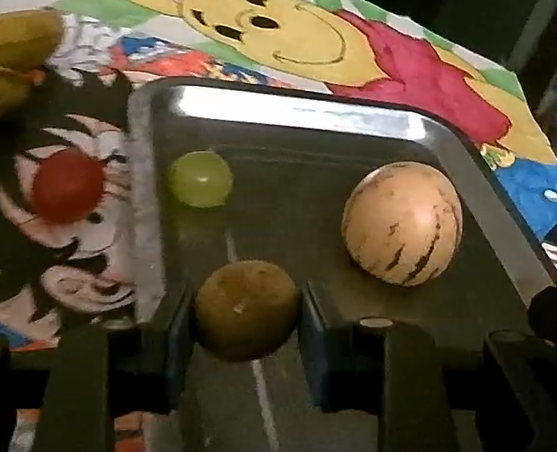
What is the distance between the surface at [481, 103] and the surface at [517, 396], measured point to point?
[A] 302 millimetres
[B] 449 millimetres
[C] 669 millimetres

[B] 449 millimetres

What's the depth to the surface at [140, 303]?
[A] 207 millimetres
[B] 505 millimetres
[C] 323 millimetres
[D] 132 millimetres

[A] 207 millimetres

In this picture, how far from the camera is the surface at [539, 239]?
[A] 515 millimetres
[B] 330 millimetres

[B] 330 millimetres

